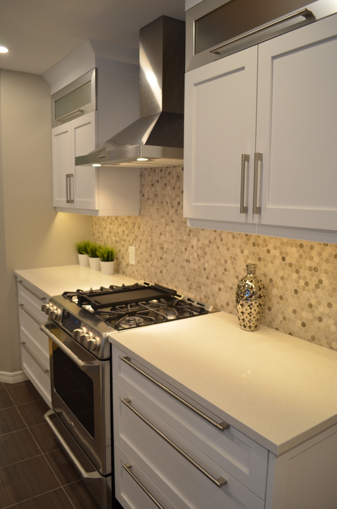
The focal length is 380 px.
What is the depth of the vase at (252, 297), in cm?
170.8
